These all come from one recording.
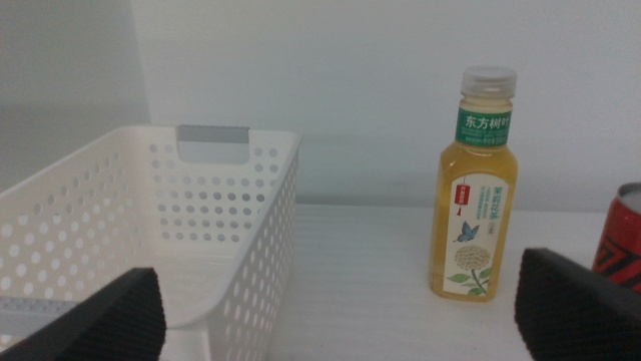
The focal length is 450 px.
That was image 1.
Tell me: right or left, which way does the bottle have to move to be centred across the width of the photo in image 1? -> left
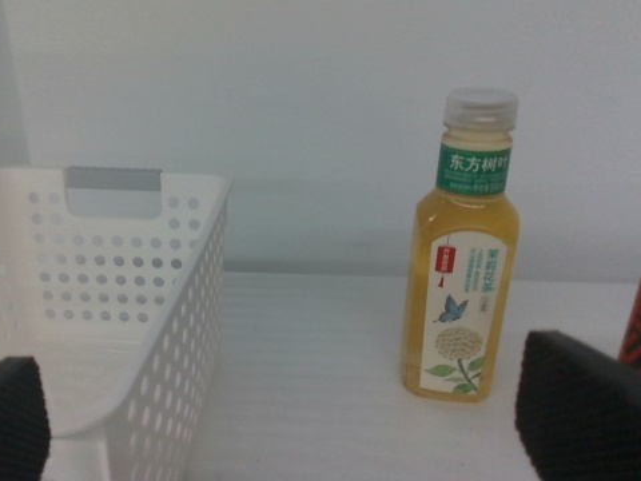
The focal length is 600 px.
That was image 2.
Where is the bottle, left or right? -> right
